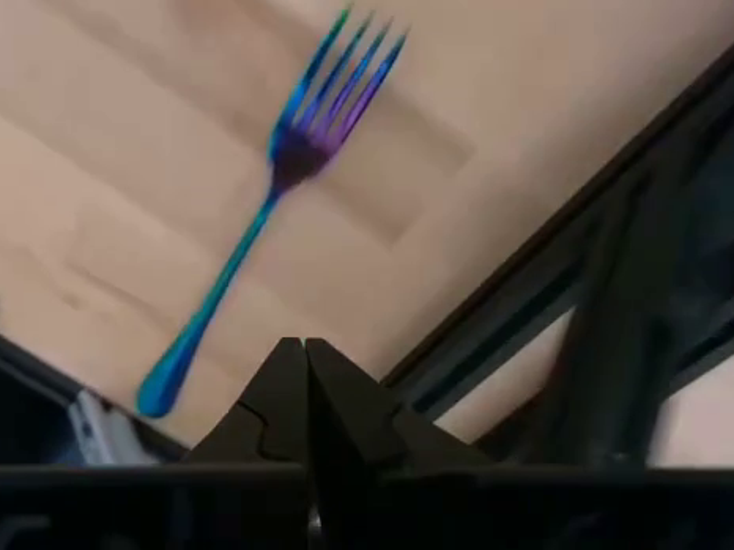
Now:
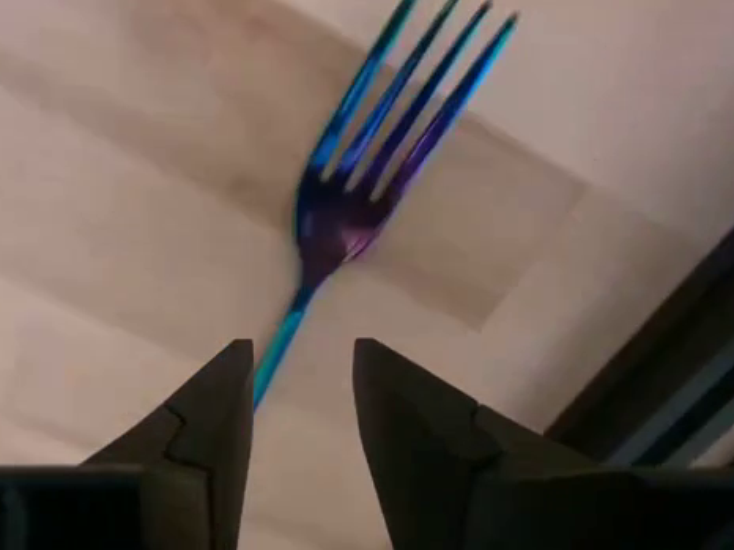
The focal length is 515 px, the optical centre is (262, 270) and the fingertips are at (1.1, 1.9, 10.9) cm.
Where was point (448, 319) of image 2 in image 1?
[369, 236]
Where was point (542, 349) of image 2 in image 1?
[437, 266]
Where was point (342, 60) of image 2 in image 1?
[307, 40]
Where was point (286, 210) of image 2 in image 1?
[265, 140]
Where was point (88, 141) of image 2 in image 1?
[140, 77]
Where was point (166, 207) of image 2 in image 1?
[184, 127]
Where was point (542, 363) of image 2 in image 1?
[440, 278]
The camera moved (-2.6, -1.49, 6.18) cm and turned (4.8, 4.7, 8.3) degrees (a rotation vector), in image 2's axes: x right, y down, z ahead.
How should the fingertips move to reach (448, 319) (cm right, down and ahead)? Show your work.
Match in image 1: (369, 236)
Lens distortion: small
Without the rotation = (369, 236) rotated by (-4.8, -4.7, -8.3) degrees = (323, 267)
Shift in x = 323 - 448 = -125 px
Pixels from centre = 323 - 262 = 61 px
Depth = (focal length · move right - pixels from centre · move ahead) / shift = (515 · (-2.6) - 61 · 6.18) / (-125) = (-1339 - 376.98) / (-125) = -1715.98 / (-125) = 13.7 cm
Right of the camera = (x - centre x) · depth / focal length = (448 - 262) · 13.7 / 515 = 4.9 cm
Down from the camera = (y - centre y) · depth / focal length = (319 - 270) · 13.7 / 515 = 1.3 cm
From the fingertips = (right, down, depth) - fingertips = (4.9, 1.3, 13.7) - (1.1, 1.9, 10.9) = (3.8, -0.6, 2.8) cm
Between the fingers? no
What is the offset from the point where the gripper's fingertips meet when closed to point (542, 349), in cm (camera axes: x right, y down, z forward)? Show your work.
Match in image 1: (437, 266)
Lens distortion: small
Without the rotation = (437, 266) rotated by (-4.8, -4.7, -8.3) degrees = (392, 287)
Shift in x = 392 - 542 = -150 px
Pixels from centre = 392 - 262 = 130 px
Depth = (focal length · move right - pixels from centre · move ahead) / shift = (515 · (-2.6) - 130 · 6.18) / (-150) = (-1339 - 803.4) / (-150) = -2142.4 / (-150) = 14.3 cm
Right of the camera = (x - centre x) · depth / focal length = (542 - 262) · 14.3 / 515 = 7.8 cm
Down from the camera = (y - centre y) · depth / focal length = (349 - 270) · 14.3 / 515 = 2.2 cm
From the fingertips = (right, down, depth) - fingertips = (7.8, 2.2, 14.3) - (1.1, 1.9, 10.9) = (6.7, 0.3, 3.4) cm
Between the fingers? no
